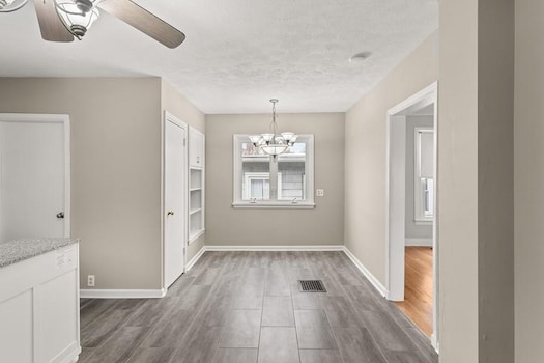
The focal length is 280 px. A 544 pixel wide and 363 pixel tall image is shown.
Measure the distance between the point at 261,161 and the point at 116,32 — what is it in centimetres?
355

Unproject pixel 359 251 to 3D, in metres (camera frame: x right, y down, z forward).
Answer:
(1.34, 1.08, 4.40)

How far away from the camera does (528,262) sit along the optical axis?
4.77 feet

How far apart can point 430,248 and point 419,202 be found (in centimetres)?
95

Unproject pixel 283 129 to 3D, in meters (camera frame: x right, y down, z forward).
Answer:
(0.21, -1.01, 5.43)

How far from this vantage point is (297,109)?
5055 millimetres

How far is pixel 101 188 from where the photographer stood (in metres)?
3.35

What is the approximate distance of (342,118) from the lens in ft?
17.6

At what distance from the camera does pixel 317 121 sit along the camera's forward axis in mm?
5374

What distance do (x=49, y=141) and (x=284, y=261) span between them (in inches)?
143

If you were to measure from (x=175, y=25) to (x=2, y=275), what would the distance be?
1.99 meters

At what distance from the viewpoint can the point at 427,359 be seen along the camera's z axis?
2194mm

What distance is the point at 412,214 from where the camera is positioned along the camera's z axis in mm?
6038

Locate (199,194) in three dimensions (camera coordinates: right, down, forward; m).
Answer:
(-1.37, 0.24, 5.36)

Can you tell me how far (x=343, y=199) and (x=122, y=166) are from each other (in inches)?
148

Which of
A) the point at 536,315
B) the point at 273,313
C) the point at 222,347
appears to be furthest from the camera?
the point at 273,313

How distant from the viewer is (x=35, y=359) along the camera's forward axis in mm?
1772

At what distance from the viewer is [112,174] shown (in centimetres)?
335

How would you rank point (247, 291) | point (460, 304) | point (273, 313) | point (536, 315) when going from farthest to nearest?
point (247, 291)
point (273, 313)
point (460, 304)
point (536, 315)

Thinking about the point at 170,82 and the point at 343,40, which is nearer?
the point at 343,40

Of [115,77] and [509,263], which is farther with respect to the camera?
[115,77]

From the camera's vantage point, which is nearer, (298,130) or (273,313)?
(273,313)

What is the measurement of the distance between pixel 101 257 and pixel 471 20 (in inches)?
159
